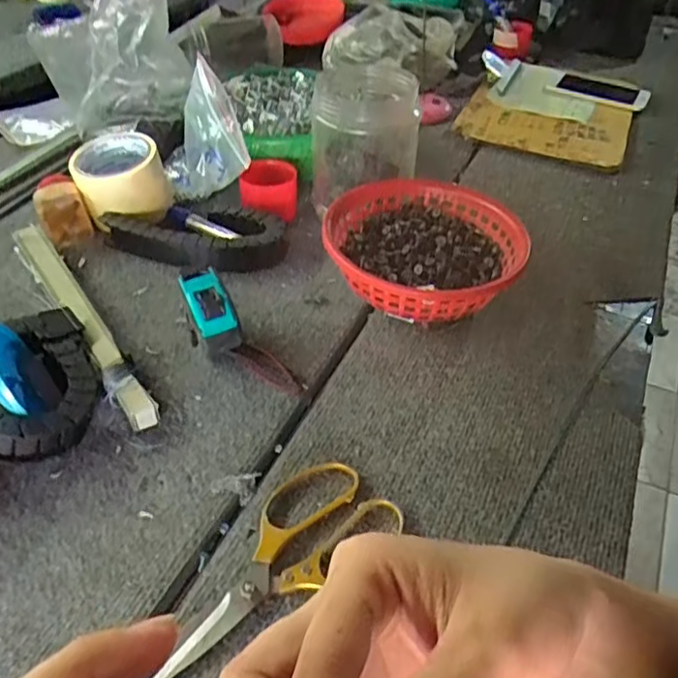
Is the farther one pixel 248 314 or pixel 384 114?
pixel 384 114

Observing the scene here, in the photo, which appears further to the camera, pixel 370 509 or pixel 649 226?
pixel 649 226

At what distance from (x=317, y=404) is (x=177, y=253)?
0.834 feet

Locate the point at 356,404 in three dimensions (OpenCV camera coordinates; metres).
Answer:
(0.015, 0.055, 0.534)

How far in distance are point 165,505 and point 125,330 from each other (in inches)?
8.42

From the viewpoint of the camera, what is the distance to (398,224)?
0.671 metres

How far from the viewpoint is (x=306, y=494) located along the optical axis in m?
0.463

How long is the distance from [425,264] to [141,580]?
375 mm

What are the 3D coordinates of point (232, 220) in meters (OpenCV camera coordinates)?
(-0.121, -0.135, 0.721)

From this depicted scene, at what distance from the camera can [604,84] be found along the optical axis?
1.136 m

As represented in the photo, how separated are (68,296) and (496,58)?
937 mm

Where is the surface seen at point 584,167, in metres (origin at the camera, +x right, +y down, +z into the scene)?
(0.336, -0.235, 0.869)

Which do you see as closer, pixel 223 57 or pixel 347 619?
pixel 347 619

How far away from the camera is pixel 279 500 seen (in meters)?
0.459

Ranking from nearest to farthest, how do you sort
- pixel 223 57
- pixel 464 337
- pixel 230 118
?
1. pixel 464 337
2. pixel 230 118
3. pixel 223 57

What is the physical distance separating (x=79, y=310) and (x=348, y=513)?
0.320 metres

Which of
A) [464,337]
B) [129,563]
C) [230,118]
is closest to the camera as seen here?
[129,563]

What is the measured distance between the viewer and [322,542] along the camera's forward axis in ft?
1.416

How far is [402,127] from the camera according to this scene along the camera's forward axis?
728mm

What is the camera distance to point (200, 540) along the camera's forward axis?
0.432 metres

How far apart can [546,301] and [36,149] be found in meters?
0.745

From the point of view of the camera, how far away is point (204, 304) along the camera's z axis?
1.750ft

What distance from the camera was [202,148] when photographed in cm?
73.3
